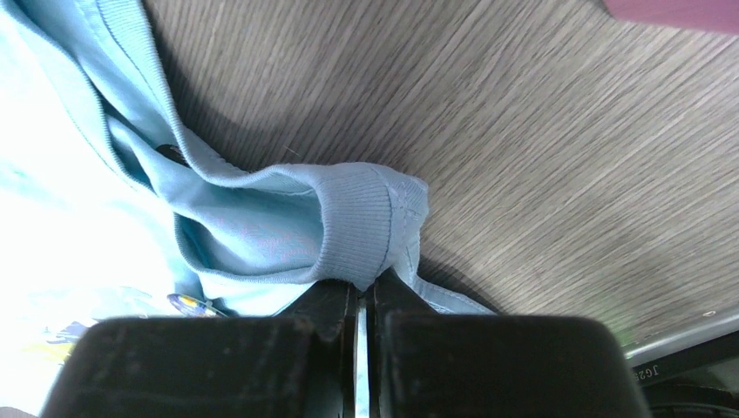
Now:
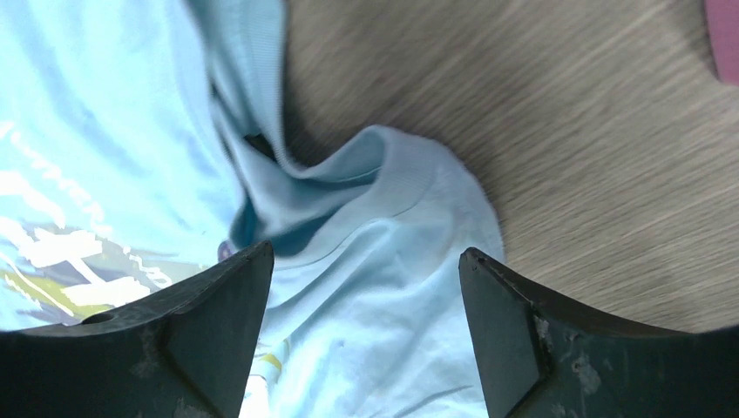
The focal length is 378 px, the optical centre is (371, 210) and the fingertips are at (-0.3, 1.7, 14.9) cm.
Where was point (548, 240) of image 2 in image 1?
[492, 221]
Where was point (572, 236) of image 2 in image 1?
[513, 213]
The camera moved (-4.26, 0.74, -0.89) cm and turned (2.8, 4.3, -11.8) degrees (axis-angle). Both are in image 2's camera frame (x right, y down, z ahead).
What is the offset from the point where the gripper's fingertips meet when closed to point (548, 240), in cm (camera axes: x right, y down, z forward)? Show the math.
Same point in image 1: (492, 221)
Lens distortion: small
With the camera's turn undone = (492, 221) rotated by (-2.8, -4.3, 11.8) degrees = (455, 260)
Disparity in x = 455 - 548 = -93 px
Pixels from centre = 455 - 371 = 84 px
Depth = (focal length × move right - pixels from centre × move ahead) / disparity = (378 × (-4.26) - 84 × (-0.89)) / (-93) = (-1610.28 - (-74.76)) / (-93) = -1535.52 / (-93) = 16.5 cm
Right of the camera = (x - centre x) × depth / focal length = (548 - 371) × 16.5 / 378 = 7.7 cm
Down from the camera = (y - centre y) × depth / focal length = (240 - 210) × 16.5 / 378 = 1.3 cm
From the fingertips = (right, down, depth) - fingertips = (7.7, 1.3, 16.5) - (-0.3, 1.7, 14.9) = (8.0, -0.4, 1.6) cm
Between the fingers? no
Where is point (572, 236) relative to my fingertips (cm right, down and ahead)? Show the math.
Same point in image 1: (513, 213)
Lens distortion: small
With the camera's turn undone = (513, 213) rotated by (-2.8, -4.3, 11.8) degrees = (477, 257)
Disparity in x = 477 - 572 = -95 px
Pixels from centre = 477 - 371 = 106 px
Depth = (focal length × move right - pixels from centre × move ahead) / disparity = (378 × (-4.26) - 106 × (-0.89)) / (-95) = (-1610.28 - (-94.34)) / (-95) = -1515.94 / (-95) = 16.0 cm
Right of the camera = (x - centre x) × depth / focal length = (572 - 371) × 16.0 / 378 = 8.5 cm
Down from the camera = (y - centre y) × depth / focal length = (236 - 210) × 16.0 / 378 = 1.1 cm
From the fingertips = (right, down, depth) - fingertips = (8.5, 1.1, 16.0) - (-0.3, 1.7, 14.9) = (8.8, -0.6, 1.1) cm
Between the fingers? no
